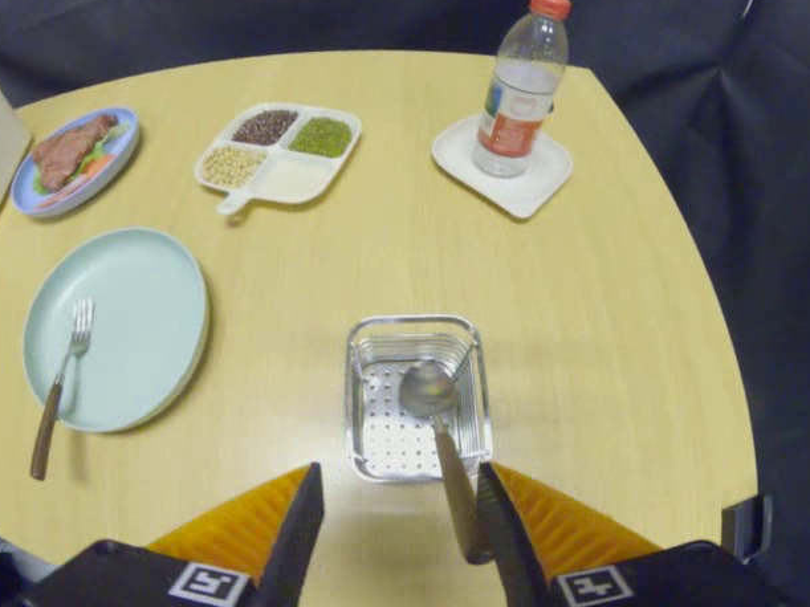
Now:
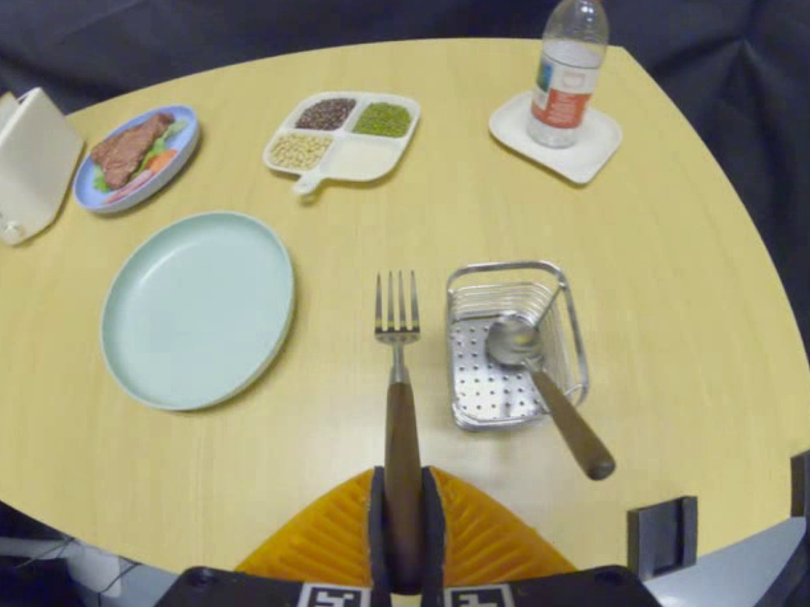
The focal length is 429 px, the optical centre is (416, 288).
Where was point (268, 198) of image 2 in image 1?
[194, 215]
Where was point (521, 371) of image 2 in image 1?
[431, 423]
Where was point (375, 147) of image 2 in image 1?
[309, 167]
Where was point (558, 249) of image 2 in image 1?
[489, 287]
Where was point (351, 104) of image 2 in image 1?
[293, 117]
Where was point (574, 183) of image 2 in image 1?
[515, 217]
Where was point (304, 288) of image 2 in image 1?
[219, 314]
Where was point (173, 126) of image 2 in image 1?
[114, 129]
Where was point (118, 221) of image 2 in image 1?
[50, 227]
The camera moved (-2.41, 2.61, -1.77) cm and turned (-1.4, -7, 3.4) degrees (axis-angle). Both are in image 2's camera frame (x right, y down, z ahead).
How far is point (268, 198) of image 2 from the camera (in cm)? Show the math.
In image 1: (194, 215)
Lens distortion: too large to triangulate
Depth by eye ≈ 43.4 cm
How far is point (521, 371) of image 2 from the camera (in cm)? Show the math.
In image 1: (431, 423)
Lens distortion: too large to triangulate
Depth by eye ≈ 30.3 cm
